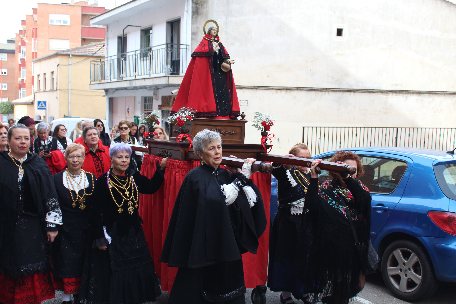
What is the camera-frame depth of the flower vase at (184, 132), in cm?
410.5
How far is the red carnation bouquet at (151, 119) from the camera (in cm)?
512.9
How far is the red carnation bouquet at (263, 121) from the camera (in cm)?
443.4
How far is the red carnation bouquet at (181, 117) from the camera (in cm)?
406.2
